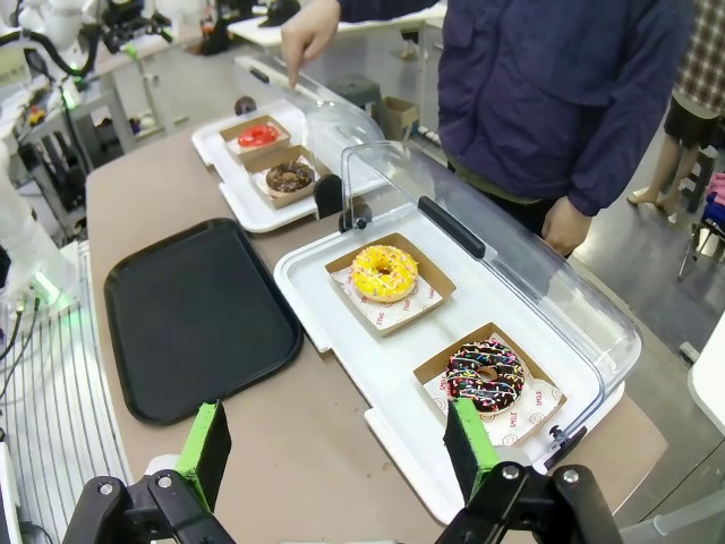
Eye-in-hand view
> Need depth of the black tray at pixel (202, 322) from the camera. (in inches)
23.1 in or so.
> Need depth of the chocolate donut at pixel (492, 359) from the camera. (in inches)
18.2 in or so.
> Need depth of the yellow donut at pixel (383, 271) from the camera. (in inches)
23.2 in or so.
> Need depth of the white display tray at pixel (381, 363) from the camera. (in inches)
20.1 in or so.
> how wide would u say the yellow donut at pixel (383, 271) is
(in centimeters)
My estimate is 9.0 cm.
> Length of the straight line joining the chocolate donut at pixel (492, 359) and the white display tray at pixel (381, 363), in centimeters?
Just about 13.8 cm.
